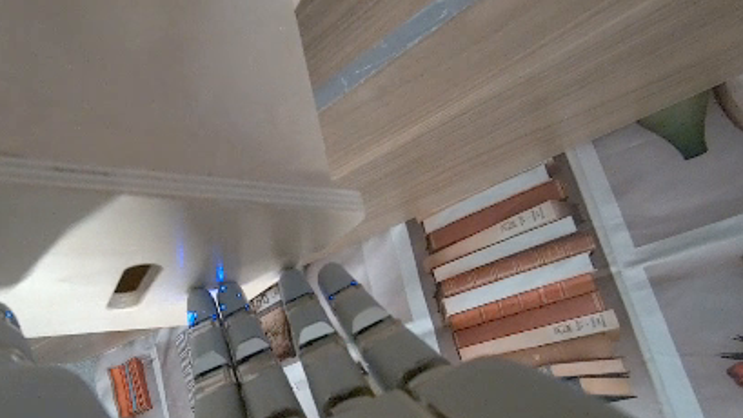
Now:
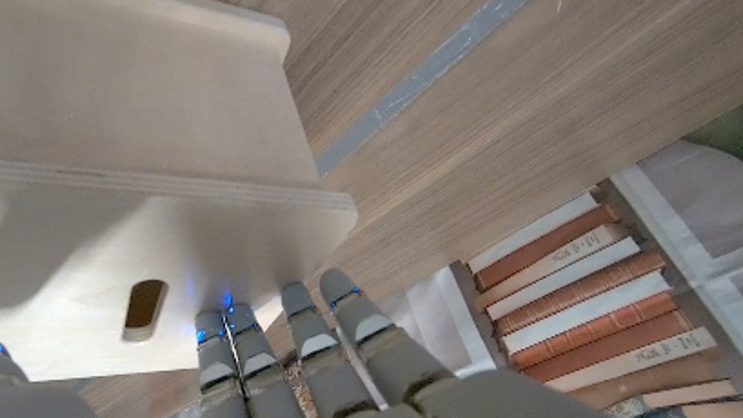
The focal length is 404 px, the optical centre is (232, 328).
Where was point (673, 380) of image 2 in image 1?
[578, 354]
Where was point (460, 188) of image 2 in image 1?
[422, 154]
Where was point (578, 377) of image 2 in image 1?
[502, 343]
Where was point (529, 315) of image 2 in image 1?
[470, 281]
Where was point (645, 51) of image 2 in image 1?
[618, 36]
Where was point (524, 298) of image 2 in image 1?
[468, 264]
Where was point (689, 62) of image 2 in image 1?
[657, 50]
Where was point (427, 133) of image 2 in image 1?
[394, 101]
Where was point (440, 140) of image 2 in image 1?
[406, 108]
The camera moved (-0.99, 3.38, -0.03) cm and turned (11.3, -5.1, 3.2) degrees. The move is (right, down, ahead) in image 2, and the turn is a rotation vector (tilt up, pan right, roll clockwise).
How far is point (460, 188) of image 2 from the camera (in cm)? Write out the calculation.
In image 1: (422, 154)
Lens distortion: small, but non-square pixels can throw off triangulation
Depth ≈ 34.4 cm
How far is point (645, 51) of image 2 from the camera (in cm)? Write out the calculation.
In image 1: (618, 36)
Lens distortion: small, but non-square pixels can throw off triangulation
Depth ≈ 26.6 cm
